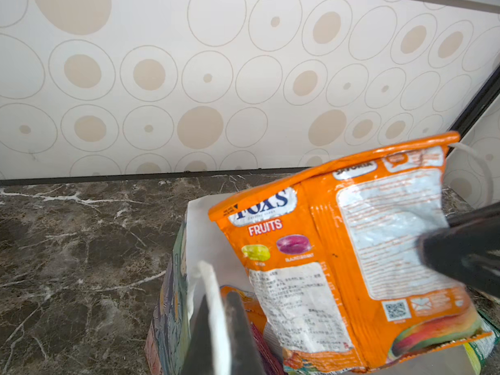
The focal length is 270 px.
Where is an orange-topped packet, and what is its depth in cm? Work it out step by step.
Position in the image: (322, 230)
Endpoints: (329, 162), (390, 363)
Span in the image = sqrt((390 - 329)^2 + (363 - 162)^2) = 210 px
True span: about 11.9 cm
Distance from the camera = focal length * true span / span in the image = 270 * 11.9 / 210 = 15.3 cm
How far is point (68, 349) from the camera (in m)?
0.356
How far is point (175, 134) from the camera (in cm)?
60.2
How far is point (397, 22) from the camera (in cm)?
56.4
